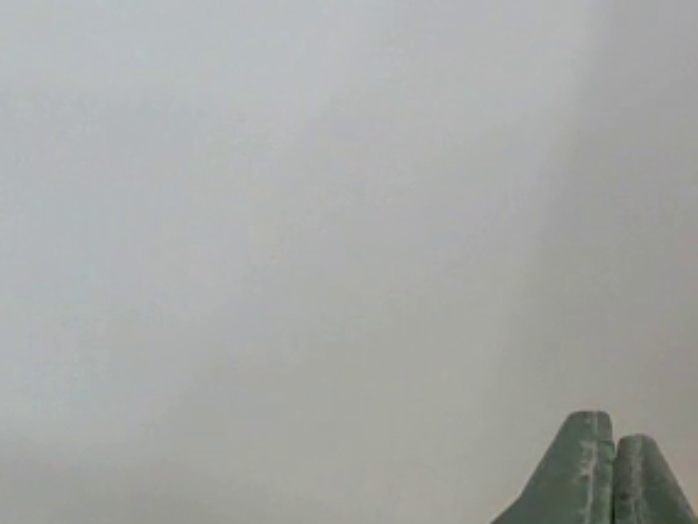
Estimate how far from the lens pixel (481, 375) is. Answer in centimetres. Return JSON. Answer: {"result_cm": 82.5}
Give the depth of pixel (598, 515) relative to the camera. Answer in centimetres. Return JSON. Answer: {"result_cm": 10.2}
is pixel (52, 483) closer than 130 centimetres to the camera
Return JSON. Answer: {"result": true}
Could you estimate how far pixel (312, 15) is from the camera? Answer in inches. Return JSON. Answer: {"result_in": 28.5}
